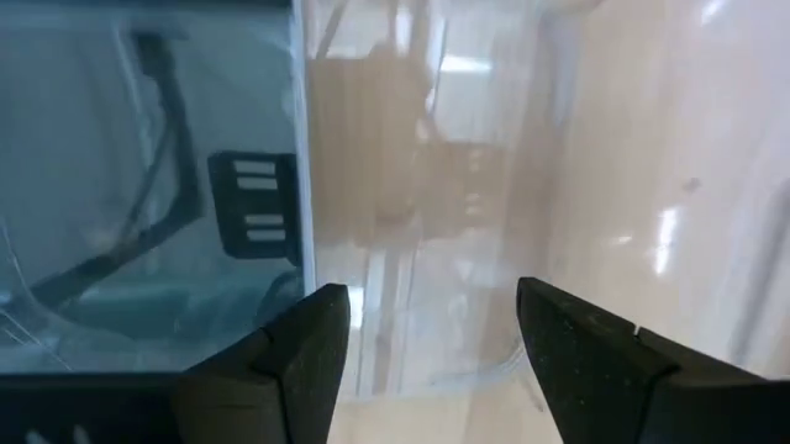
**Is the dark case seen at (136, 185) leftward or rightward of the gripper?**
left

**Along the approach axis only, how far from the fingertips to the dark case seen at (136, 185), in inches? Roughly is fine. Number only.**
1

